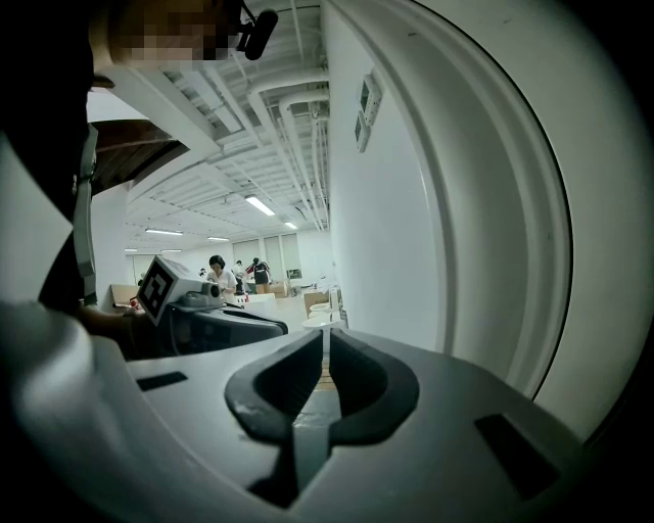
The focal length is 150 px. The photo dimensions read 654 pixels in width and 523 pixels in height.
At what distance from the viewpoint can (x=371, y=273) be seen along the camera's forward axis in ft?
1.790

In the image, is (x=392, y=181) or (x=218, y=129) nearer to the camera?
(x=392, y=181)

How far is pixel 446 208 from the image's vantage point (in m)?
0.119

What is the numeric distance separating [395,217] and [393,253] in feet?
0.265

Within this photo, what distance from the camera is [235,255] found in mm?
4253

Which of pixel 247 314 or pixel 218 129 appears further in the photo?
pixel 218 129

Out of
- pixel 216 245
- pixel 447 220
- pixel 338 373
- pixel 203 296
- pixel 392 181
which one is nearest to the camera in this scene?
pixel 338 373

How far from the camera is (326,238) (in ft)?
14.013

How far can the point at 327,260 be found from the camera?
4.277 m

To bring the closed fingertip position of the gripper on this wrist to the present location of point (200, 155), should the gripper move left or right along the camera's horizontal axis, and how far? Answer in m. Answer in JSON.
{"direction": "left", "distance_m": 1.328}

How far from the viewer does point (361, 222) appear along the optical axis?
24.12 inches

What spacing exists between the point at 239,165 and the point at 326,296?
276.2 centimetres

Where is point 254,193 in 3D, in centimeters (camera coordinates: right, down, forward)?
(-134.5, -117.9, 264.4)

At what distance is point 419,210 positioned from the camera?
196 mm

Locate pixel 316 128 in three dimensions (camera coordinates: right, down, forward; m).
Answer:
(-0.086, -1.099, 1.101)

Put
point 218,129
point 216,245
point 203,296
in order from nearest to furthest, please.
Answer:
point 203,296 < point 218,129 < point 216,245

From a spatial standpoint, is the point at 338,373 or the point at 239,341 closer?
the point at 338,373

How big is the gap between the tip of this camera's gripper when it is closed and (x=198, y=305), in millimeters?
143

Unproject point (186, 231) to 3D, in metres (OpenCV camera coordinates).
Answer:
(-3.948, -0.698, 3.454)

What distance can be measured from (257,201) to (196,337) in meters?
3.082

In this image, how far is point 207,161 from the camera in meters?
1.326

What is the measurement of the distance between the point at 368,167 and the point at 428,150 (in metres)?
0.307

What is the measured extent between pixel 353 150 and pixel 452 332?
24.51 inches

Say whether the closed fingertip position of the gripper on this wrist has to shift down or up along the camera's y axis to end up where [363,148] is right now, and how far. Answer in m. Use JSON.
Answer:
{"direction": "up", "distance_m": 0.359}

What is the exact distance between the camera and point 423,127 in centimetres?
11.4

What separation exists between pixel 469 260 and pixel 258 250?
182.69 inches

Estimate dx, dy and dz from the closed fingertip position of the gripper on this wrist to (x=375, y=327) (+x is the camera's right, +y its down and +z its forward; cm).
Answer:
(19.8, 22.4, 44.6)
